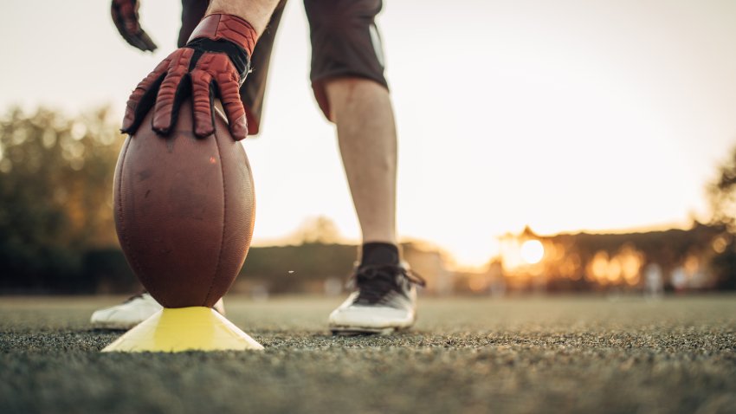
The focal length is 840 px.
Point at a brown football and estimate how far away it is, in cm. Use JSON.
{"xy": [184, 210], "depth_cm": 104.9}
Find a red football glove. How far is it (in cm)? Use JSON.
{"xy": [198, 78], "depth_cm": 106.8}
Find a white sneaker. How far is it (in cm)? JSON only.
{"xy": [132, 313], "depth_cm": 147.5}
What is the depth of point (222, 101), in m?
1.10
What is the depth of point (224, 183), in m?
1.08
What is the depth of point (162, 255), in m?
1.06
